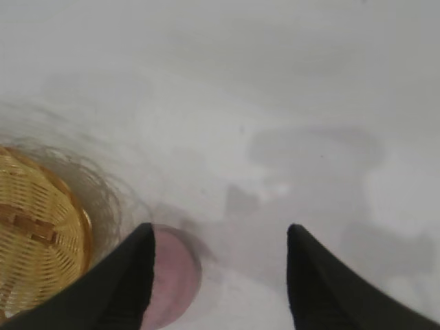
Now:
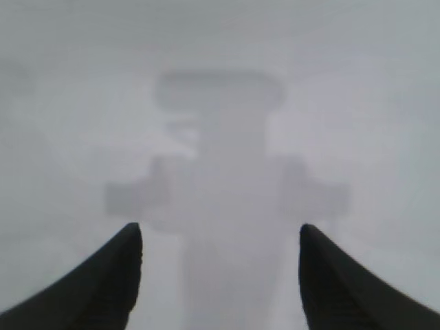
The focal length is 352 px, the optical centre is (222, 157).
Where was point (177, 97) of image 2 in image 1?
out of view
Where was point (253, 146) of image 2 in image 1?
out of view
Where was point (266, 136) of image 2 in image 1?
out of view
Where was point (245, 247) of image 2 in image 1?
out of view
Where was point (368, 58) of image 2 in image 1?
out of view
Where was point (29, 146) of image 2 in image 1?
[305, 130]
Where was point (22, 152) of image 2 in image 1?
[297, 134]
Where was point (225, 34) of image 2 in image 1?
out of view
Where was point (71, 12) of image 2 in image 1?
[382, 11]
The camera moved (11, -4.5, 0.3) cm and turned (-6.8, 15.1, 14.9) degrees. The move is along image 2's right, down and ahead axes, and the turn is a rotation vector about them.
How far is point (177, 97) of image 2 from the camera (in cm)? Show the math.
In image 1: out of view, so can't triangulate
Depth: about 23.9 cm
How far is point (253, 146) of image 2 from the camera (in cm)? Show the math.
In image 1: out of view, so can't triangulate
Depth: about 25.3 cm
